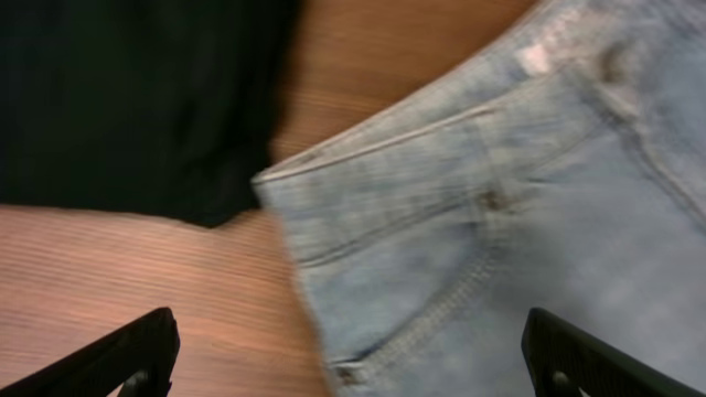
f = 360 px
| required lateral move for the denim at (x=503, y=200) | Right |
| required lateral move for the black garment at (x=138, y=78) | Left |
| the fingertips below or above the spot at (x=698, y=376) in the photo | Above |
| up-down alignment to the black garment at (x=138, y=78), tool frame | Up 0.05 m |
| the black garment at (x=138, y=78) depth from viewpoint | 0.13 m |
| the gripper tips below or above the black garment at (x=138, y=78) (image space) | Below |
